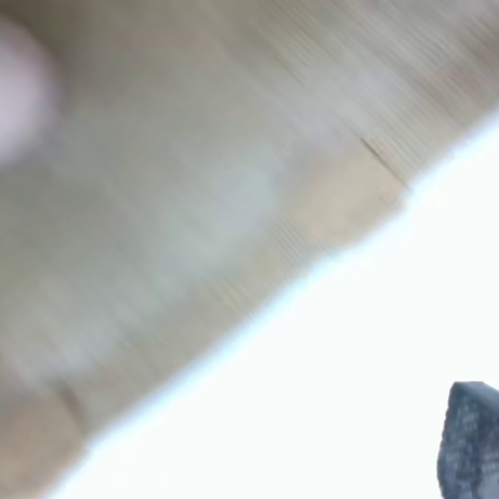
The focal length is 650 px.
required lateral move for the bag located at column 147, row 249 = Left
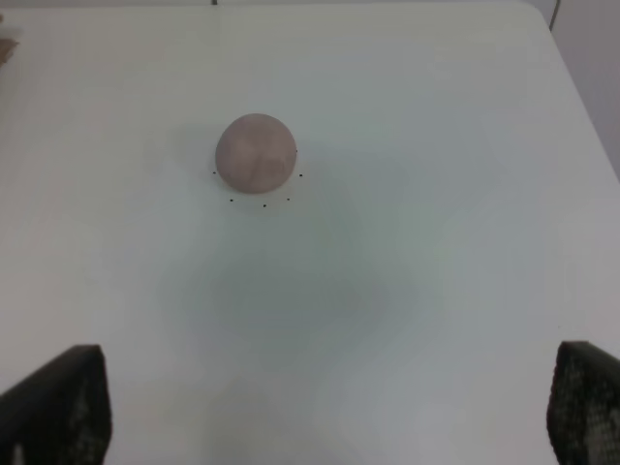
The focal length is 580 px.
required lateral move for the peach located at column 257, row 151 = Left
